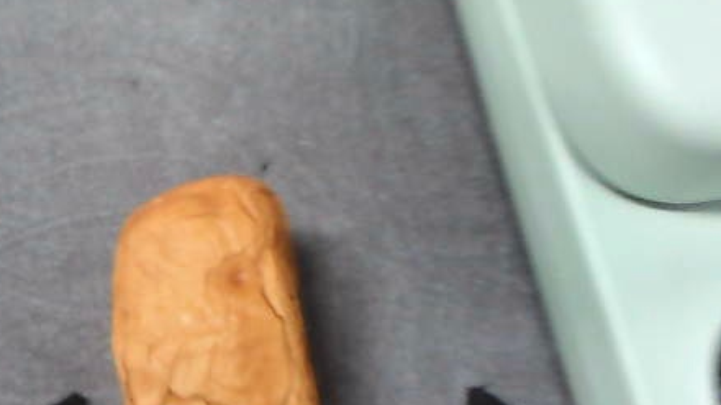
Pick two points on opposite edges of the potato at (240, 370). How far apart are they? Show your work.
Physical size ≈ 4.3 cm
Endpoints: (120, 384), (311, 362)
Size in pixels = √((311 - 120)² + (384 - 362)²) = 192 px
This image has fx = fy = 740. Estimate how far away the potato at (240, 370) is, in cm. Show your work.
Depth = focal length × physical size / size in pixels = 740 × 4.3 / 192 = 16.6 cm
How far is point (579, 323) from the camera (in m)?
0.178
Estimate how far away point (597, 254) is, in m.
0.173
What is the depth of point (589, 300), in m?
0.174
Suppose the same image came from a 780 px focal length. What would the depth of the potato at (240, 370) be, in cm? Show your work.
Depth = focal length × physical size / size in pixels = 780 × 4.3 / 192 = 17.5 cm
